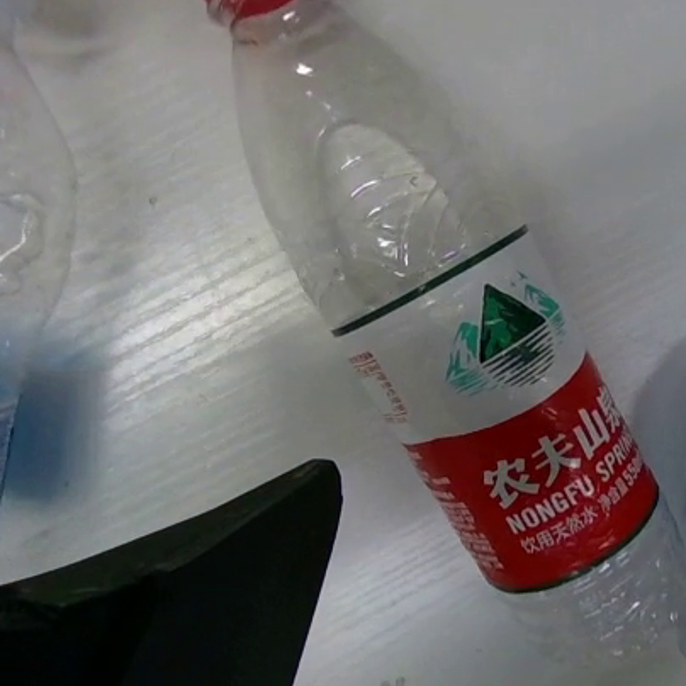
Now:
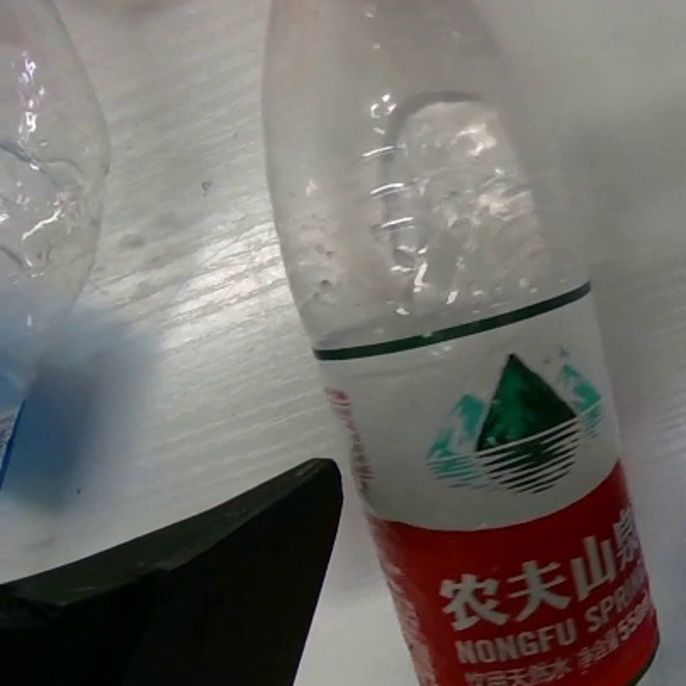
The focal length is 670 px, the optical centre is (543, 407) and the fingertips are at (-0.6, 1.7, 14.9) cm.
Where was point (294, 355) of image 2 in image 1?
[248, 336]
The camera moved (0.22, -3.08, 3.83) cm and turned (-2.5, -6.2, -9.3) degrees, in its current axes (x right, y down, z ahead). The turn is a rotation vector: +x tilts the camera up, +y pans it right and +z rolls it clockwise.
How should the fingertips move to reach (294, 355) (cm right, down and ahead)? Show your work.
Match in image 1: (248, 336)
Lens distortion: small
With the camera's turn undone = (248, 336) rotated by (2.5, 6.2, 9.3) degrees = (346, 270)
Disparity in y = 270 - 355 = -85 px
Pixels from centre = 270 - 407 = -137 px
Depth = (focal length · move down - pixels from centre · move ahead) / disparity = (670 · (-3.08) - (-137) · 3.83) / (-85) = (-2063.6 - (-524.71)) / (-85) = -1538.89 / (-85) = 18.1 cm
Right of the camera = (x - centre x) · depth / focal length = (294 - 543) · 18.1 / 670 = -6.7 cm
Down from the camera = (y - centre y) · depth / focal length = (355 - 407) · 18.1 / 670 = -1.4 cm
From the fingertips = (right, down, depth) - fingertips = (-6.7, -1.4, 18.1) - (-0.6, 1.7, 14.9) = (-6.1, -3.1, 3.2) cm
Between the fingers? no
